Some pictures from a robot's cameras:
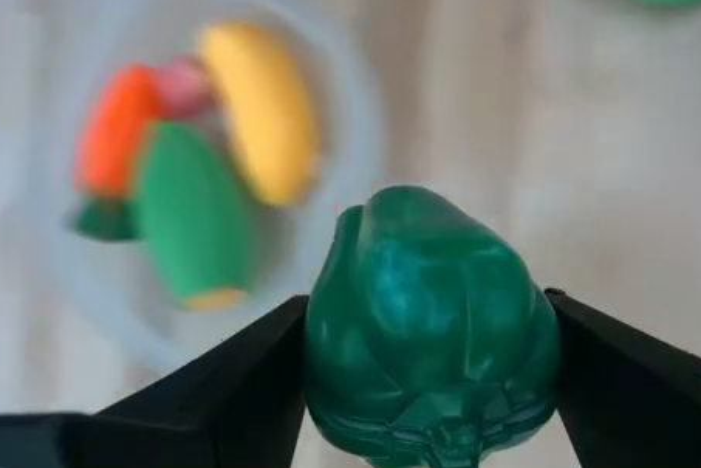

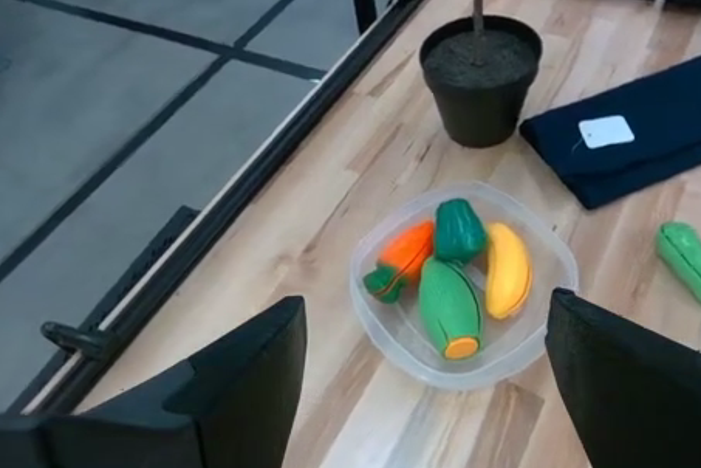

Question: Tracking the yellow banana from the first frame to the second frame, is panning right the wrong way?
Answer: no

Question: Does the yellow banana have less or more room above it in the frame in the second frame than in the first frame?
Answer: more

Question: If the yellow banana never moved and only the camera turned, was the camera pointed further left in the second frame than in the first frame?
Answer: yes

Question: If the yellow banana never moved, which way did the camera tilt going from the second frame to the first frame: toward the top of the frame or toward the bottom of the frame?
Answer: toward the bottom of the frame

